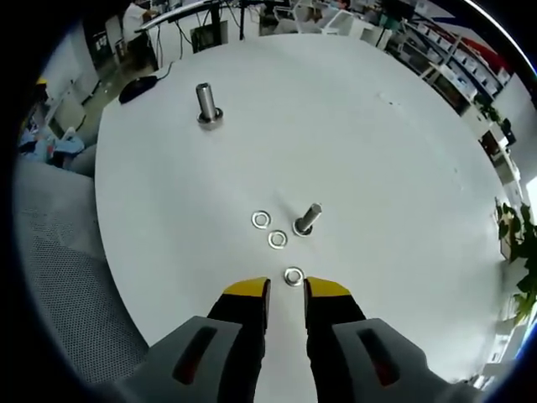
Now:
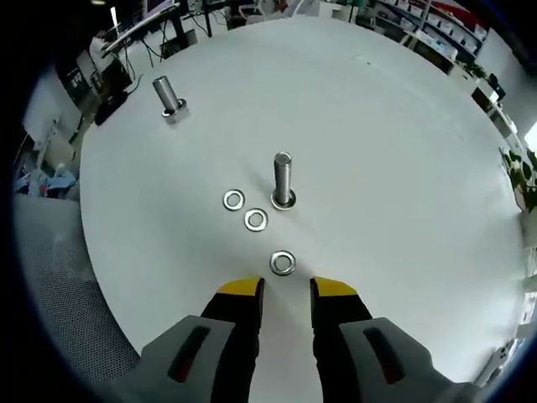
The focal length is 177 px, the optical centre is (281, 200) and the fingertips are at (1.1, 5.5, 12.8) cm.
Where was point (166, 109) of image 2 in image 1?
[202, 115]
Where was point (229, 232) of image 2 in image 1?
[252, 246]
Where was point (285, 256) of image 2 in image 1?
[297, 272]
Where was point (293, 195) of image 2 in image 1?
[311, 226]
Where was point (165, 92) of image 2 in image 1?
[206, 101]
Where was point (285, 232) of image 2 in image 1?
[300, 254]
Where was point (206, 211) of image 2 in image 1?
[235, 225]
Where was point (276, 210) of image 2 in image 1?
[295, 235]
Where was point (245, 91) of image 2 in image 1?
[279, 115]
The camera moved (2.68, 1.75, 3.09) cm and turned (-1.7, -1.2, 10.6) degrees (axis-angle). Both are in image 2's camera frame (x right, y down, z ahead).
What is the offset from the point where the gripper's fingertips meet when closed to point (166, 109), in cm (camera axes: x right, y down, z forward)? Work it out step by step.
Same point in image 1: (202, 115)
Lens distortion: too large to triangulate
Estimated depth ≈ 17.0 cm
Right of the camera ≈ -14.7 cm
Down from the camera ≈ -11.6 cm
From the fingertips = (right, down, depth) - fingertips = (-14.7, -11.6, 17.0) - (1.1, 5.5, 12.8) = (-15.8, -17.1, 4.2) cm
Would closing now pinch that exact spot? no
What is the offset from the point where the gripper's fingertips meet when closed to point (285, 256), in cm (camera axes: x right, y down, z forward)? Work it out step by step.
Same point in image 1: (297, 272)
Lens distortion: small
Without the rotation = (297, 272) rotated by (1.7, 1.2, -10.6) degrees = (313, 262)
Parallax in x = 313 - 285 = 28 px
Pixels from centre = 313 - 281 = 32 px
Depth = (focal length * move right - pixels from centre * move ahead) / parallax = (177 * 2.68 - 32 * 3.09) / 28 = (474.36 - 98.88) / 28 = 375.48 / 28 = 13.4 cm
Right of the camera ≈ 0.4 cm
Down from the camera ≈ 4.4 cm
From the fingertips = (right, down, depth) - fingertips = (0.4, 4.4, 13.4) - (1.1, 5.5, 12.8) = (-0.7, -1.1, 0.6) cm
Would closing now pinch that exact spot? maybe
